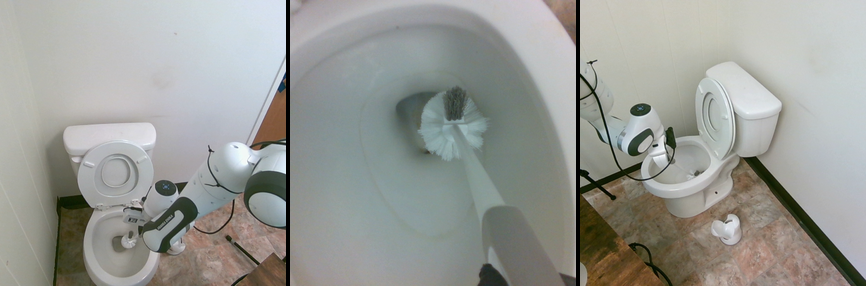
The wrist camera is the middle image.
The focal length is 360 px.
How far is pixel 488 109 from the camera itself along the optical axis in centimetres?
43.3

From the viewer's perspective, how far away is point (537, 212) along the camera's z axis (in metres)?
0.34

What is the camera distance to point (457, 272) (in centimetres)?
41.7

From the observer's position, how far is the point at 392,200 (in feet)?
1.58

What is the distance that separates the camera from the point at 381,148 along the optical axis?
51.2 centimetres

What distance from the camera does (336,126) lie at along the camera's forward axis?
1.503 feet

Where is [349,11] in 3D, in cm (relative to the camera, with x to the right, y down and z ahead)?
(-7.6, -12.1, 33.3)

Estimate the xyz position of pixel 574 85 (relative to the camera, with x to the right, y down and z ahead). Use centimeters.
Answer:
(11.1, -4.5, 28.8)

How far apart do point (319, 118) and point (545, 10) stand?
276 mm

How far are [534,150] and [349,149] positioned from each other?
0.800 ft

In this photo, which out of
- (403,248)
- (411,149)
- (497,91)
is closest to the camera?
(497,91)

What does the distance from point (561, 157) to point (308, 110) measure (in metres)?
0.28

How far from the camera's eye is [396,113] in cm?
56.3

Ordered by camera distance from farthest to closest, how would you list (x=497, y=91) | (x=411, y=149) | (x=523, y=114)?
(x=411, y=149) → (x=497, y=91) → (x=523, y=114)

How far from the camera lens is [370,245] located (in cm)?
43.7

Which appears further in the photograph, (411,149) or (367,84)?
(411,149)

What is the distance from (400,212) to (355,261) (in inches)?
3.43

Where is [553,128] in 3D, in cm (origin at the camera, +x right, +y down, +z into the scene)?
(9.6, -1.2, 29.2)

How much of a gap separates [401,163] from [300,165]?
154 mm

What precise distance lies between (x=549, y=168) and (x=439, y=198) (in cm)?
20.1

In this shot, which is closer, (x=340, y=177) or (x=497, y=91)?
(x=497, y=91)

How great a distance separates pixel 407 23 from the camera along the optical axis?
359 mm

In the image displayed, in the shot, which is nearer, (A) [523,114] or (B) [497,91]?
(A) [523,114]
